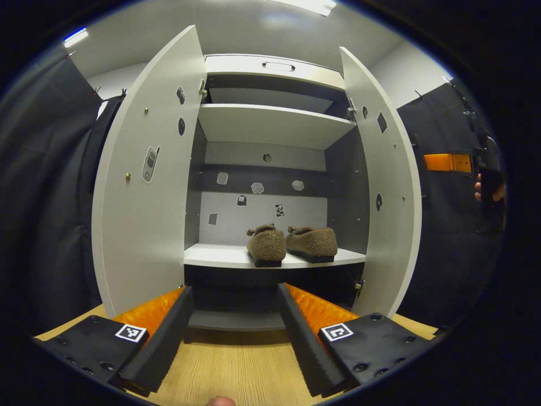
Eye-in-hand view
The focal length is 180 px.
<question>Compute the norm of the vector from the point at column 360, row 307 to the point at column 252, row 158. Use metres. Roughly is fine.</question>
<answer>Around 0.70 meters</answer>
<question>How far does the camera sit from the point at column 211, row 309 in metres? Roughly is fine.</question>
<answer>Around 0.46 meters</answer>
<question>Please tell me the depth of the point at column 287, row 210 as seen from the camera. Use metres. Roughly is fine.</question>
<answer>Around 0.71 meters</answer>
<question>What's the camera's distance to the point at column 195, row 269 in metres? Roughly is fine.</question>
<answer>Around 0.59 meters</answer>
